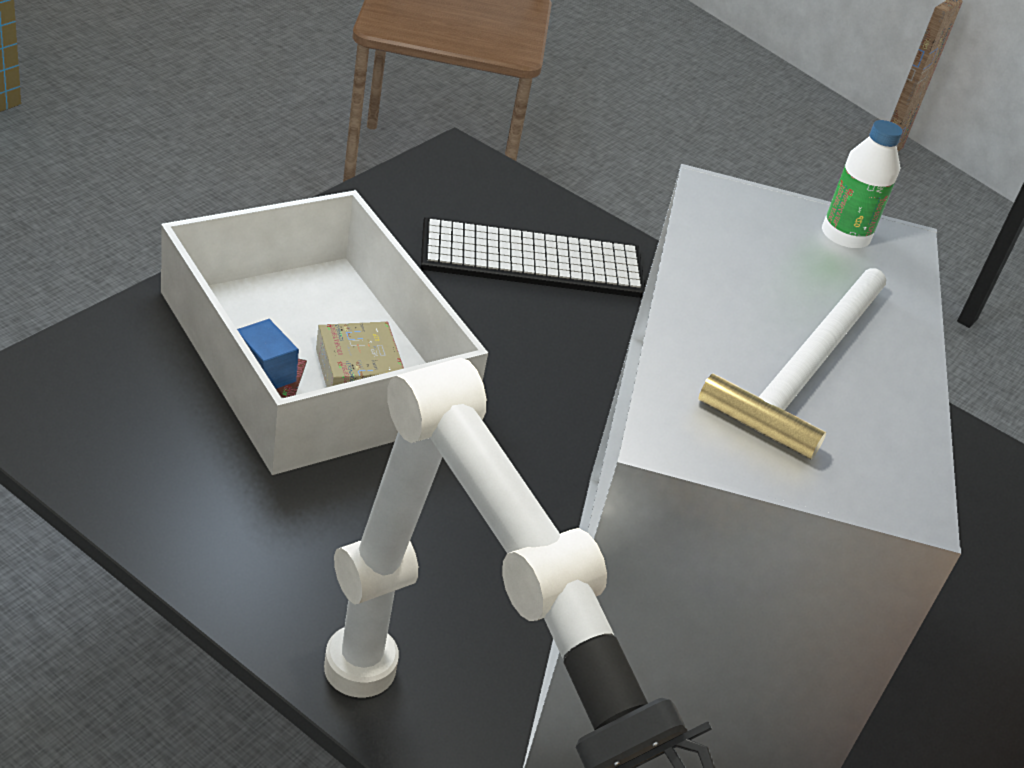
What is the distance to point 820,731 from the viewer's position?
128.5 cm

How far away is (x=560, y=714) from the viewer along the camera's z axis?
4.418 ft

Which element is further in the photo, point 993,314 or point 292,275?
point 993,314

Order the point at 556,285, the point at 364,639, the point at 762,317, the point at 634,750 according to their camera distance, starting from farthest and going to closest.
1. the point at 556,285
2. the point at 364,639
3. the point at 762,317
4. the point at 634,750

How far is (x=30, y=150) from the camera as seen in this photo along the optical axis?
3340 millimetres

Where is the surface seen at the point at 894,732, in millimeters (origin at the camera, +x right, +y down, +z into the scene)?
(447, 407, 1599)

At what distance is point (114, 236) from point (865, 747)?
7.149 ft

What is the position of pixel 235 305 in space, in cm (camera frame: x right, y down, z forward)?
(-40.1, -11.4, 198.3)

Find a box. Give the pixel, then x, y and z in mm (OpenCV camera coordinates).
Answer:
[356, 351], at (-213, -45, 1879)

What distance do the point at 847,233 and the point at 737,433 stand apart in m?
0.358

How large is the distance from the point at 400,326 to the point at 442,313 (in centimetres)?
14.2

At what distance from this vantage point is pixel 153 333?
6.270 feet

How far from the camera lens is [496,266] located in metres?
2.143

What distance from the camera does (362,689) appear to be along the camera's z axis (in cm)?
149.6

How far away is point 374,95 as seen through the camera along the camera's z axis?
361.9 cm

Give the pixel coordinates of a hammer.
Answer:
[794, 376]

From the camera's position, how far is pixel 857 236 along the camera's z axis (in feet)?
4.714

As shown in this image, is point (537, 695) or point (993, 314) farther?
point (993, 314)

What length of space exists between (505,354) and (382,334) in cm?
19.6
